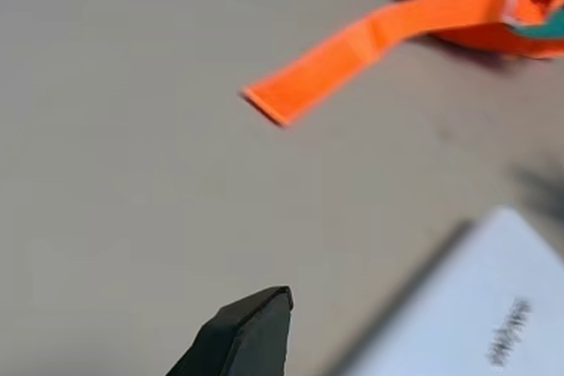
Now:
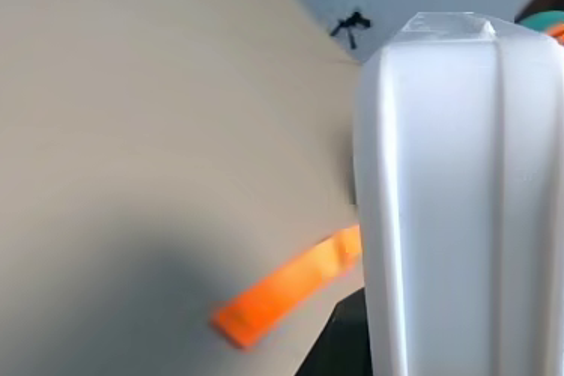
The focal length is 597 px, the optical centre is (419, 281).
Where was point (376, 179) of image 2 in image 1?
moved
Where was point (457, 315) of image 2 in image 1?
moved
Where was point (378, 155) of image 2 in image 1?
moved
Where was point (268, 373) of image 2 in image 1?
[310, 151]
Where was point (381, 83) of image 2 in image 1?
moved
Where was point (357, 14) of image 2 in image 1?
out of view
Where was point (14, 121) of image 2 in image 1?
out of view
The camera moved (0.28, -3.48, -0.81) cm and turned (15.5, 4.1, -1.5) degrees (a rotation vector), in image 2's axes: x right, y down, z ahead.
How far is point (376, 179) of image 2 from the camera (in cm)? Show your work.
Match in image 1: it moved, so can't triangulate
Depth by eye ~ 7.3 cm
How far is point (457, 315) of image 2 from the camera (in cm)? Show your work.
Match in image 1: it moved, so can't triangulate
Depth by eye ~ 8.0 cm
